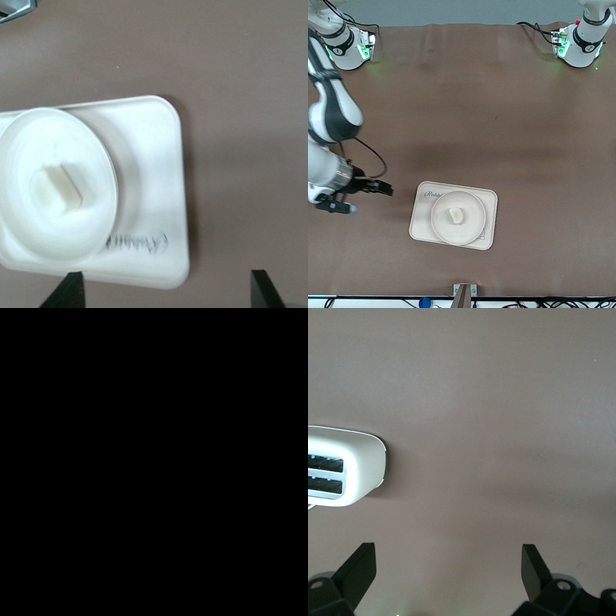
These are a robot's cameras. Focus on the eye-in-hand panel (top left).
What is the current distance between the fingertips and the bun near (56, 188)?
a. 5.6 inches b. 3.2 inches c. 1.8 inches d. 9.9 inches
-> d
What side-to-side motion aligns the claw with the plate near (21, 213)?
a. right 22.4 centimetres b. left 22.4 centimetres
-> b
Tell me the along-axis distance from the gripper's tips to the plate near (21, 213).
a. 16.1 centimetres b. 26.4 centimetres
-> b
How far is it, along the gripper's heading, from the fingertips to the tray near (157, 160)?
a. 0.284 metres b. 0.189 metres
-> b
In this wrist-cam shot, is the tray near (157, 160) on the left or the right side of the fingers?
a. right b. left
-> b
